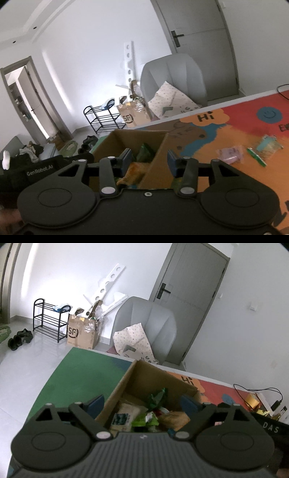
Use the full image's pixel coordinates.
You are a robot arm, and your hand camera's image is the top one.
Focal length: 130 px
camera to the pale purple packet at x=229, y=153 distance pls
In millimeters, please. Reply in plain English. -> Looking through the camera, the pale purple packet at x=229, y=153 is about 237 millimeters away.
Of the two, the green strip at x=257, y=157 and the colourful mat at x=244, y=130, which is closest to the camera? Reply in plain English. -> Comparing the green strip at x=257, y=157 and the colourful mat at x=244, y=130, the smaller distance from the camera belongs to the green strip.
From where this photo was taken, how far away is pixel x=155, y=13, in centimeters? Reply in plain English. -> The estimated depth of pixel x=155, y=13 from the camera is 136.8 centimeters.
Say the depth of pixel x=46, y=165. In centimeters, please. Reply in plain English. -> From the viewpoint of this photo, pixel x=46, y=165 is 11.1 centimeters away.
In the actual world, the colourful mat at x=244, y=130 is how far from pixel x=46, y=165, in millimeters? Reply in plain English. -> The 3D distance between the colourful mat at x=244, y=130 and pixel x=46, y=165 comes to 416 millimeters.
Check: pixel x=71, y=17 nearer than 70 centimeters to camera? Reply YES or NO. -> NO
